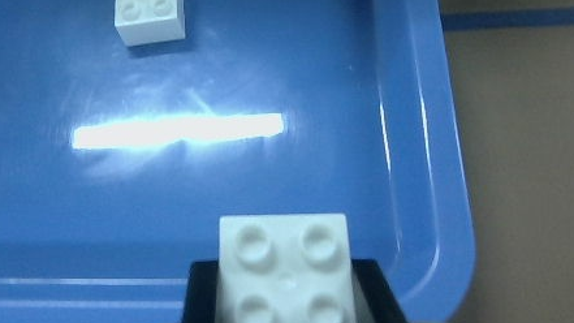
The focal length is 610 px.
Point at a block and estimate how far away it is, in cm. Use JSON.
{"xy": [284, 292], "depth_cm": 14.5}
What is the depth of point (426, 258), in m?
0.223
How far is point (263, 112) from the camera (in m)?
0.289
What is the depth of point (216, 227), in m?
0.269
